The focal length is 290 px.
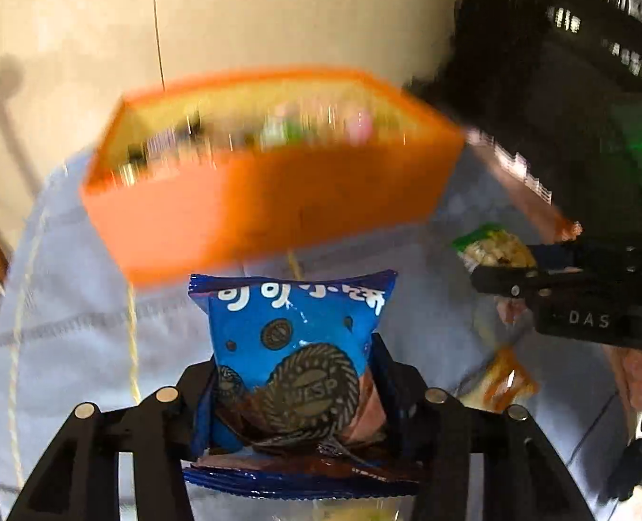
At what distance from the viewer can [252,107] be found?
1.109ft

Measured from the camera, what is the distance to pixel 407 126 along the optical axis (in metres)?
0.312

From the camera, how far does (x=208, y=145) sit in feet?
0.798

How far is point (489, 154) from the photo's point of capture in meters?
0.433

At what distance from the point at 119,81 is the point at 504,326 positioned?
1.881ft

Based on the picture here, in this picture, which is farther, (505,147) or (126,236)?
(505,147)

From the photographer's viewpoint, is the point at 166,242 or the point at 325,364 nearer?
the point at 325,364

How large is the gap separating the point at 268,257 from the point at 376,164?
0.406 ft

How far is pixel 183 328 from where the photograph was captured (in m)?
0.211

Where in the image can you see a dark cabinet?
(589, 97)

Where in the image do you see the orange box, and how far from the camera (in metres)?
(276, 211), 0.226 metres

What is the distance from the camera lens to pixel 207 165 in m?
0.168

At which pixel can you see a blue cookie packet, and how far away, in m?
(295, 334), 0.087 m

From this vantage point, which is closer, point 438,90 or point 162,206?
point 162,206

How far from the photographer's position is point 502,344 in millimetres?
231

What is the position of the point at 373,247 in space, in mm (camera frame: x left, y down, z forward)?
(-50, -12, 278)

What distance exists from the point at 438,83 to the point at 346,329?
454mm

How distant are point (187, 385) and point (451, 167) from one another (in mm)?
289

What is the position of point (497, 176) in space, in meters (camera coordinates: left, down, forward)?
(-0.280, -0.133, 0.388)

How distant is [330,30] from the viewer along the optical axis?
34.9cm
